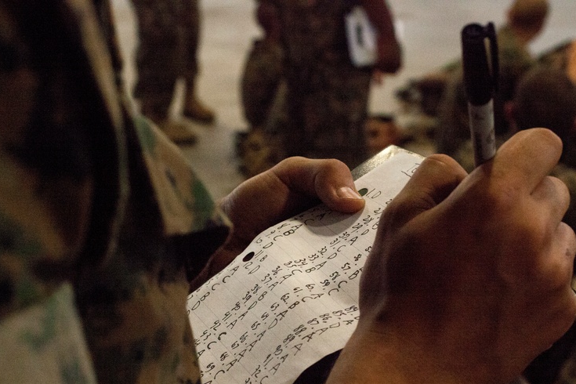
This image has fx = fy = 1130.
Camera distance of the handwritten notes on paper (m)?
0.834
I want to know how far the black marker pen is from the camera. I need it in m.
0.743
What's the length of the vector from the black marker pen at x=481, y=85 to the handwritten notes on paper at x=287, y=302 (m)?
0.216
